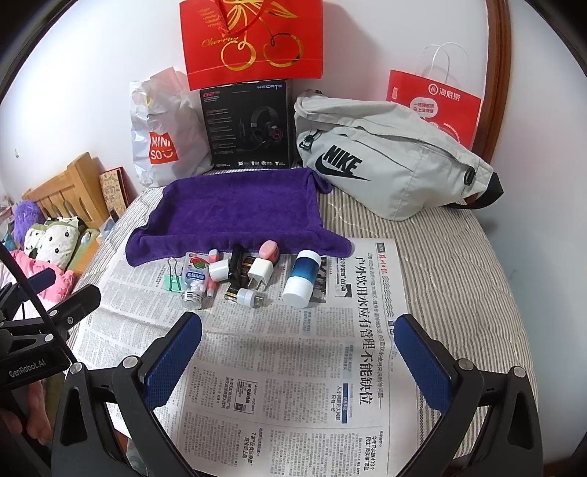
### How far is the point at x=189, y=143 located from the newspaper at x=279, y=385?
It comes to 54.1 centimeters.

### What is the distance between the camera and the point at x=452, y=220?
It's roughly 41.6 centimeters from the lens.

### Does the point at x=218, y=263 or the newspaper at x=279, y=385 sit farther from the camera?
My answer is the point at x=218, y=263.

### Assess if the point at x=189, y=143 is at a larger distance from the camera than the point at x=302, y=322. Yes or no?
yes

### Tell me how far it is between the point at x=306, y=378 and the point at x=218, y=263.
I'd say 19.6 centimeters.

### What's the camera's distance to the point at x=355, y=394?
About 21.0 centimeters.

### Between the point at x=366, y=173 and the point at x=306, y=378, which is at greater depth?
My answer is the point at x=366, y=173.

